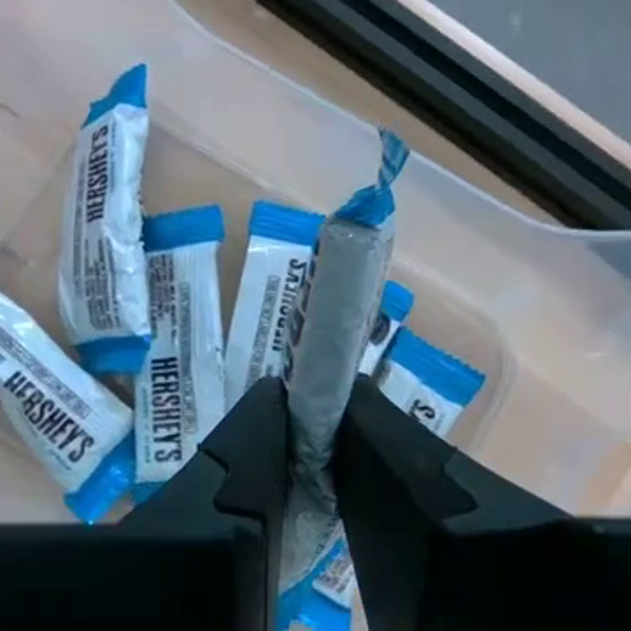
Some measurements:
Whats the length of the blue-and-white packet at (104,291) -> 8.9 cm
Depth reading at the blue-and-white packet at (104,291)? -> 16.7 cm
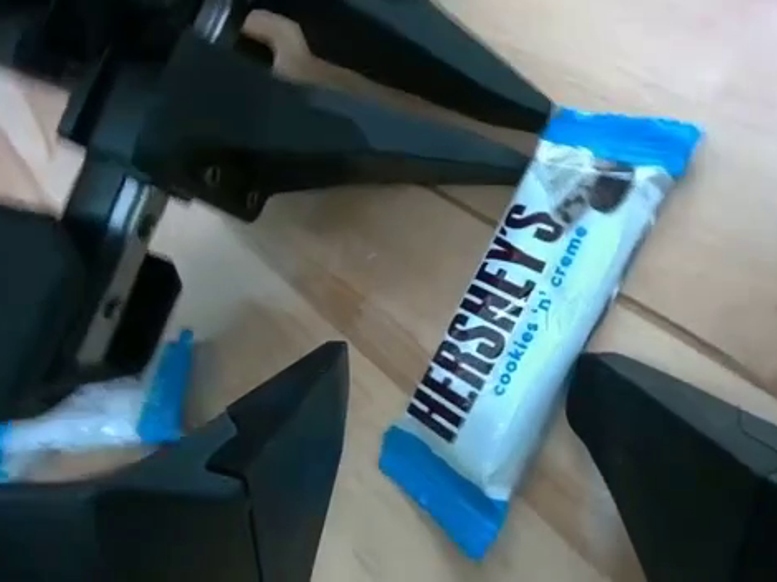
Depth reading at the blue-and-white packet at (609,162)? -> 9.6 cm
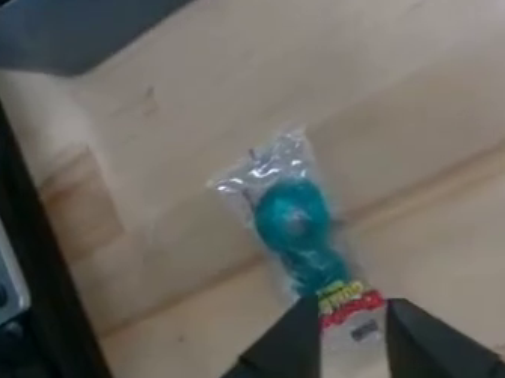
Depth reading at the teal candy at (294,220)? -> 15.6 cm
